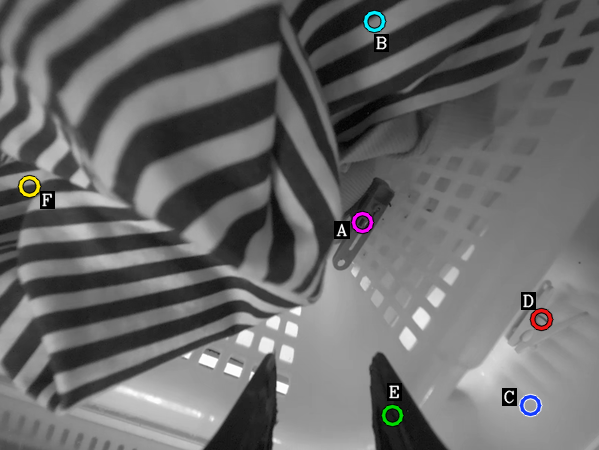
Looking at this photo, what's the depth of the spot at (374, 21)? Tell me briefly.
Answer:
The spot at (374, 21) sits about 72 millimetres away.
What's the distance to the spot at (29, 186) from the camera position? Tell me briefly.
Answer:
Its depth is about 94 millimetres.
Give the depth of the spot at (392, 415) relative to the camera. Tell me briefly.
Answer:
68 millimetres.
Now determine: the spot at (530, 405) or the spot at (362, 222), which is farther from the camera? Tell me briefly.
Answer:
The spot at (530, 405), I'd say.
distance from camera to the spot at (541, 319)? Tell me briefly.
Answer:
I'd say 189 millimetres.
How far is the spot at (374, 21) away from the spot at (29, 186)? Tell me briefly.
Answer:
About 123 millimetres apart.
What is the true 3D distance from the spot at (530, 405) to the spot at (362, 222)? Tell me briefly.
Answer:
202 millimetres
